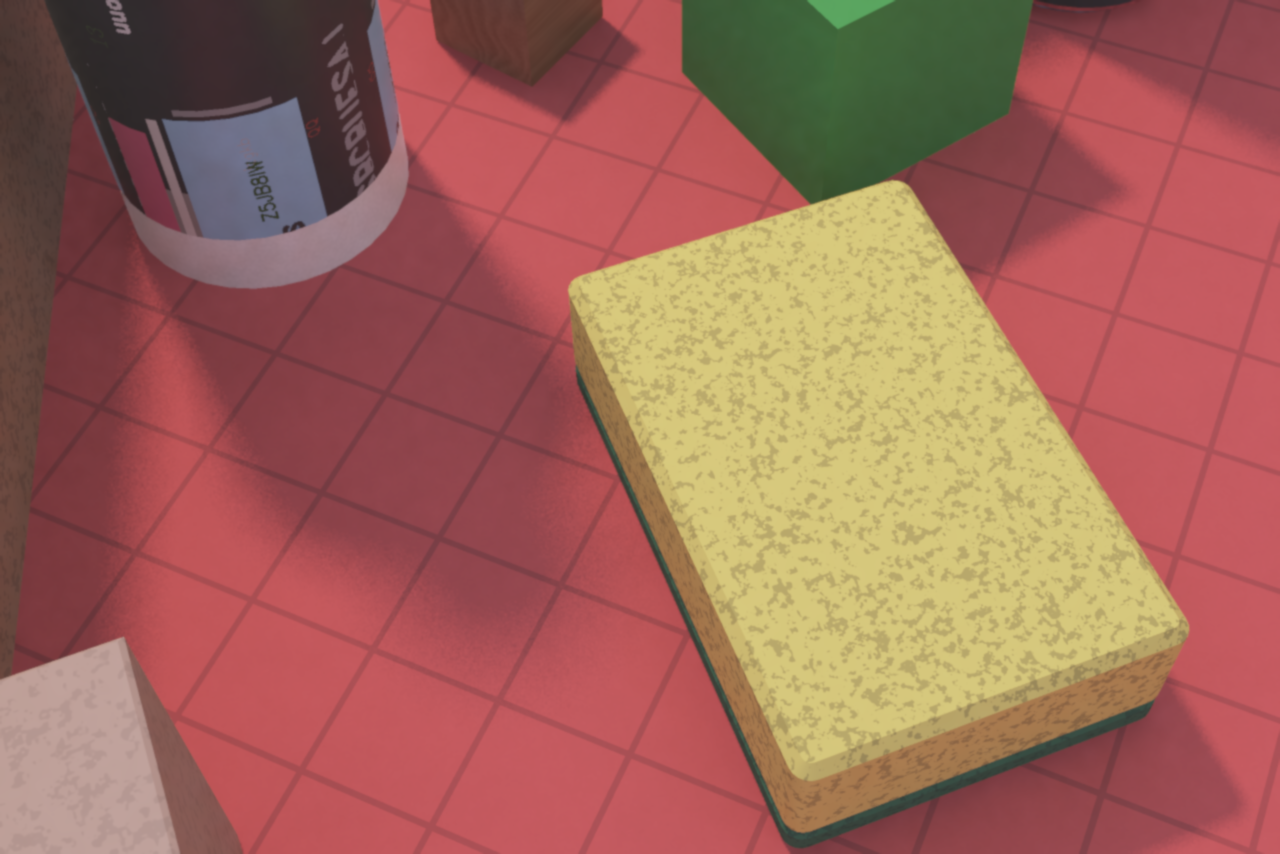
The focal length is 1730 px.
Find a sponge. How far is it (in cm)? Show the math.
Pixel: (865, 511)
Edge pixels: (756, 222), (1003, 771)
Apparent size = √((1003 − 756)² + (771 − 222)²) = 602 px
Physical size ≈ 10.7 cm
Depth = focal length × physical size / apparent size = 1730 × 10.7 / 602 = 30.7 cm
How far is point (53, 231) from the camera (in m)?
0.36
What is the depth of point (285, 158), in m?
0.33
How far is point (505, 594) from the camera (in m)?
0.31
